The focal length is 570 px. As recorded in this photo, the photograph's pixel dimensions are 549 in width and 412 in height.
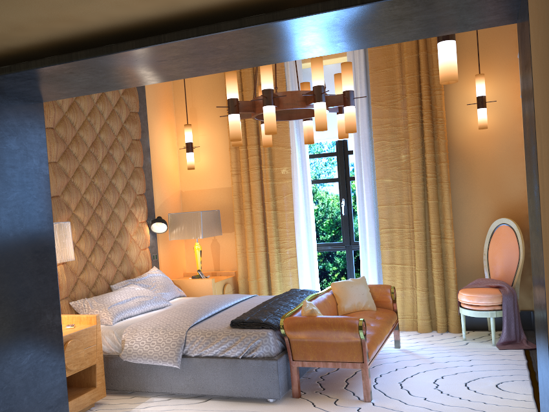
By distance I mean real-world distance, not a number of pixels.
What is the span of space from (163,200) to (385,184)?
2.56 m

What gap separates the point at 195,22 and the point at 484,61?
434cm

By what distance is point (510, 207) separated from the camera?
579 cm

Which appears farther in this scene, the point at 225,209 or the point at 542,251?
the point at 225,209

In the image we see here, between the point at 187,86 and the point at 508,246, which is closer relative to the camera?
the point at 508,246

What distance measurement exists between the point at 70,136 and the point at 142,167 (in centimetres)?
120

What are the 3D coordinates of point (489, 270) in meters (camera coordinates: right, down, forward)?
(2.15, 0.64, 5.73)

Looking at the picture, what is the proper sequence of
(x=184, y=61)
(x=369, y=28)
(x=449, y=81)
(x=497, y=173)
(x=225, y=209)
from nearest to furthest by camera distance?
(x=369, y=28)
(x=184, y=61)
(x=449, y=81)
(x=497, y=173)
(x=225, y=209)

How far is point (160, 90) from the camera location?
6805mm

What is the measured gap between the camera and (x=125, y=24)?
2.29 meters

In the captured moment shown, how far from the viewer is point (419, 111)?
589cm

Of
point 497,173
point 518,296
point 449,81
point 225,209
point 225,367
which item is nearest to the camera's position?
point 449,81

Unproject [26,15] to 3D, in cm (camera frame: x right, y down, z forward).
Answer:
(-90, -69, 210)

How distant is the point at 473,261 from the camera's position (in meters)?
5.93

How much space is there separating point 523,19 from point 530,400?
9.15 ft

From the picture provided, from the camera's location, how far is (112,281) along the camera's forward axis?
5.58 meters

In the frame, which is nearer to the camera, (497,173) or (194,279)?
(497,173)

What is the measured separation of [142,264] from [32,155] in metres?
3.06

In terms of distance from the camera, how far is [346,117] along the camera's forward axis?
438 cm

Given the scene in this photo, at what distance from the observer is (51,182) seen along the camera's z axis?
4.85 m

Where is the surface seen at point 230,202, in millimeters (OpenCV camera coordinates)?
(-527, -38, 6859)

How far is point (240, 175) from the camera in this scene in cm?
665

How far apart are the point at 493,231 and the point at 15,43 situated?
188 inches
